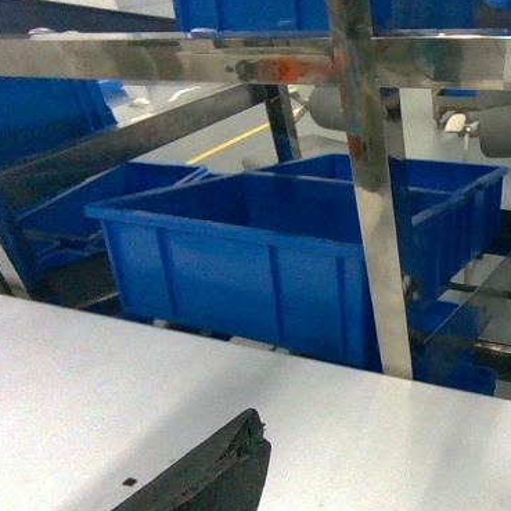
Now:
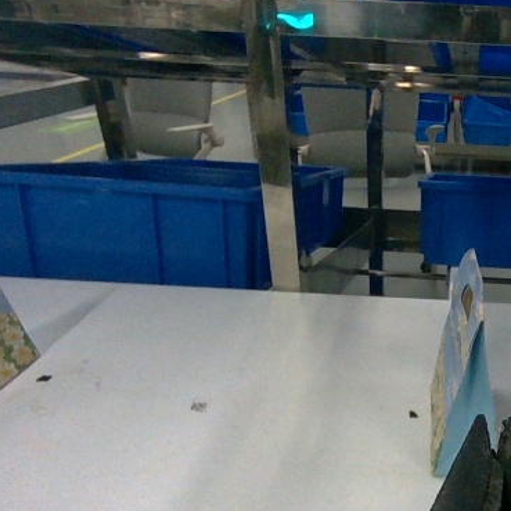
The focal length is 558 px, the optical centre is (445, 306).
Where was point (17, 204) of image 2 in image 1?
[153, 244]
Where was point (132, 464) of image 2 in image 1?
out of view
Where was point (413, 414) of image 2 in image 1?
out of view
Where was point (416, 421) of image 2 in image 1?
out of view
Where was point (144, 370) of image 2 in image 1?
hidden
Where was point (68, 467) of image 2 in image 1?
out of view
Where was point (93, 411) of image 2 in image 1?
out of view
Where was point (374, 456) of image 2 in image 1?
out of view
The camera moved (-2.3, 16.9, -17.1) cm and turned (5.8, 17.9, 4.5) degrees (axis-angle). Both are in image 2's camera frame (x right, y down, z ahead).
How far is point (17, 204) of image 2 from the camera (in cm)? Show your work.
Same point in image 1: (153, 244)
Lens distortion: small
Corrected for the turn = (153, 244) rotated by (-5.8, -17.9, -4.5) degrees = (-124, 329)
Shift in x = -124 - 17 = -141 px
Pixels from centre = -124 - 445 = -569 px
Depth = (focal length × move right - pixels from centre × move ahead) / shift = (558 × (-2.3) - (-569) × (-17.1)) / (-141) = (-1283.4 - 9729.9) / (-141) = -11013.3 / (-141) = 78.1 cm
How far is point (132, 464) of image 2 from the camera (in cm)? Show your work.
Same point in image 1: out of view, so can't triangulate
Depth ≈ 46.5 cm
